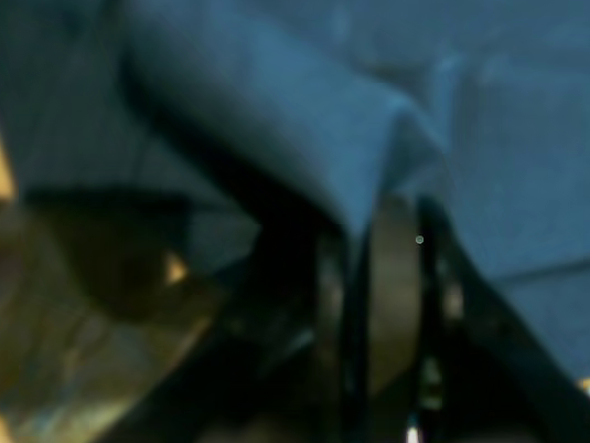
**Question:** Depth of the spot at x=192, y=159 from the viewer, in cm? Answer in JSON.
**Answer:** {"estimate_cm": 12.7}

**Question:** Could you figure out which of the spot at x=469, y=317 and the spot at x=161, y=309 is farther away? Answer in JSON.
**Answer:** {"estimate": "spot at x=161, y=309"}

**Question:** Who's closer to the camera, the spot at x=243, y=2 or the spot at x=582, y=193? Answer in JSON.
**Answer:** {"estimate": "spot at x=243, y=2"}

